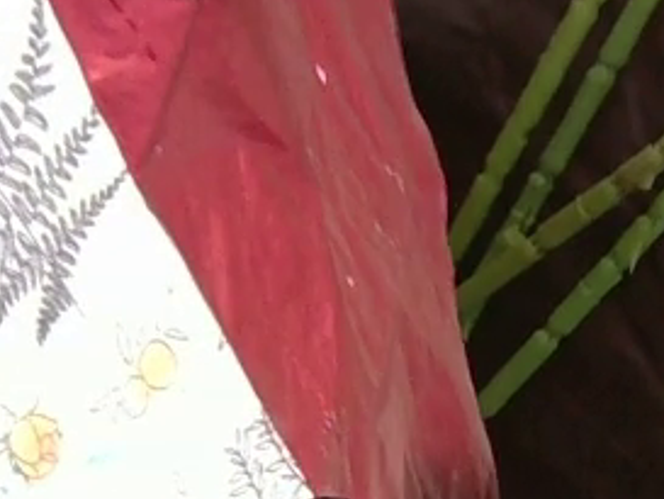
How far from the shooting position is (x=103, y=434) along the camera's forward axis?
0.265 meters

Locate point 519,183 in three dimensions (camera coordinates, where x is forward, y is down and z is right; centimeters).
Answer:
(20.7, -1.3, 3.6)

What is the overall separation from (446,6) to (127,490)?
0.131m

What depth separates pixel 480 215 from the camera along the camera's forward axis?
0.694 ft

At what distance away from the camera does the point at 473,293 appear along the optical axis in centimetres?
21.0

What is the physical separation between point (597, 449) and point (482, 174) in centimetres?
6.1

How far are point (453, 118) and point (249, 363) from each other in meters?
0.070

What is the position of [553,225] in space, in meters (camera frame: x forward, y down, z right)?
(0.200, -0.005, 0.042)

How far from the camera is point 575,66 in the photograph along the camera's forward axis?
0.672 ft

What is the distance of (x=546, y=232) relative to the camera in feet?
0.660

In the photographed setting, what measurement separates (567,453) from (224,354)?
0.088 meters

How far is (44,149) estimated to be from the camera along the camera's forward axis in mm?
297

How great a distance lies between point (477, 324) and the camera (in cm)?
20.7

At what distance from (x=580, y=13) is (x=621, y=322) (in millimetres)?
62

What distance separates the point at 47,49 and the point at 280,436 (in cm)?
12.9

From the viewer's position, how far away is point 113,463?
26.2cm

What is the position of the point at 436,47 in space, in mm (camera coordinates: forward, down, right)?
(228, -42, 22)

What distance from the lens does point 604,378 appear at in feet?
0.615
